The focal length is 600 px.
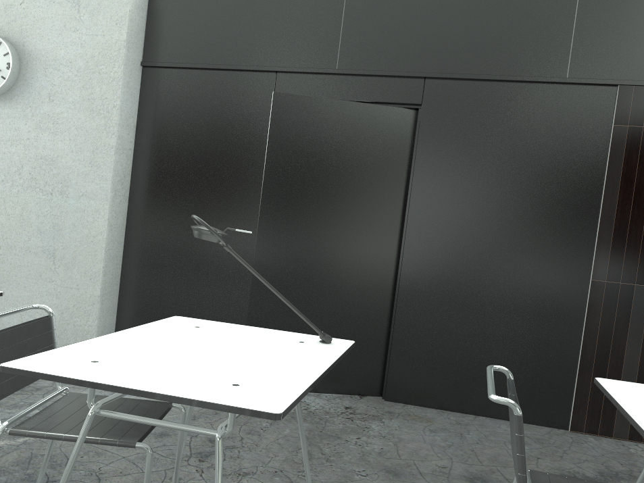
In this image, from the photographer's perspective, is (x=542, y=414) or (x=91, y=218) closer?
(x=542, y=414)

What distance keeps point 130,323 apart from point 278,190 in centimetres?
143

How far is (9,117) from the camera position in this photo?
4.03 meters

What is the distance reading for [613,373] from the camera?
3.38 m

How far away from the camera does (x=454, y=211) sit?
3571 millimetres

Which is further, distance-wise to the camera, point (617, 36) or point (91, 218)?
point (91, 218)

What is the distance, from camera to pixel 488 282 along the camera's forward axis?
3.53 meters

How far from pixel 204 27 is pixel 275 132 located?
0.97m

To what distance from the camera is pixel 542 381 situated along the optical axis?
11.4ft

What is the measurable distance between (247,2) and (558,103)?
2038mm

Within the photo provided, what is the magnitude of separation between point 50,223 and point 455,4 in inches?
115

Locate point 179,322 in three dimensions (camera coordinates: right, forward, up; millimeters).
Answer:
(-510, 2144, -290)

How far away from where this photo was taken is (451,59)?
3.58 m

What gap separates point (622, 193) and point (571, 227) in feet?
1.06

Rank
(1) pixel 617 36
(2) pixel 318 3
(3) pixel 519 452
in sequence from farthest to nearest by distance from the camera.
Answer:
(2) pixel 318 3, (1) pixel 617 36, (3) pixel 519 452

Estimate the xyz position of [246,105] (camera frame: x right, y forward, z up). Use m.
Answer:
(-0.48, 3.88, 0.88)

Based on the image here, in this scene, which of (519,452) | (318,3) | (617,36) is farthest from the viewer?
(318,3)

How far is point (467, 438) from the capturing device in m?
3.17

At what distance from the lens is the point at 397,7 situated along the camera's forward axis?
12.0 feet

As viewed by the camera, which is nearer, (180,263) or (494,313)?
(494,313)

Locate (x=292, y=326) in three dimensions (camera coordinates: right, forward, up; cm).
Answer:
(-18, 367, -52)

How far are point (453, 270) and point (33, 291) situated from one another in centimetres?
274

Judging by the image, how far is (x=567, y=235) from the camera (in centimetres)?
343
